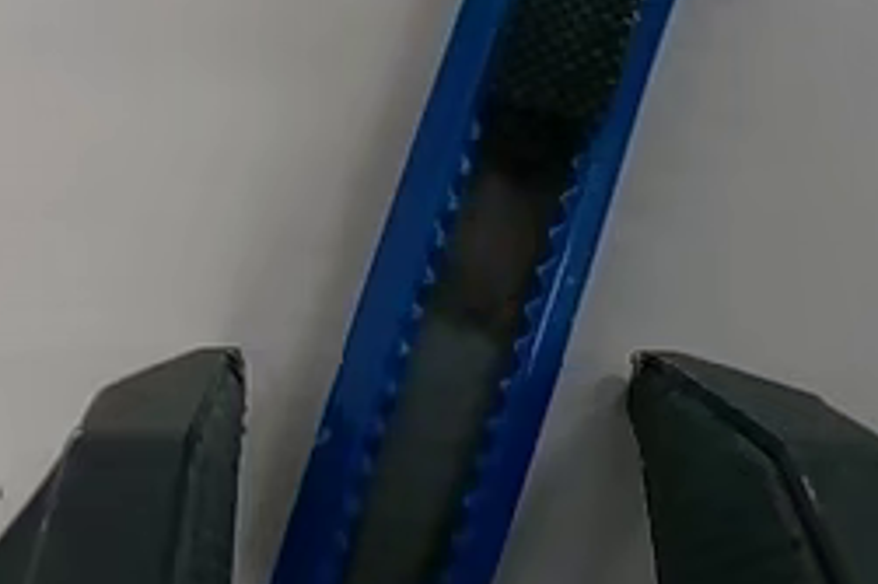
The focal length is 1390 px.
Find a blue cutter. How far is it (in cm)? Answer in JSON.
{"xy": [393, 543], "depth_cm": 10.1}
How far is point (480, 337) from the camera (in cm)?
10.3
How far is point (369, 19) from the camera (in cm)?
11.6
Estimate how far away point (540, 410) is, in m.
0.101
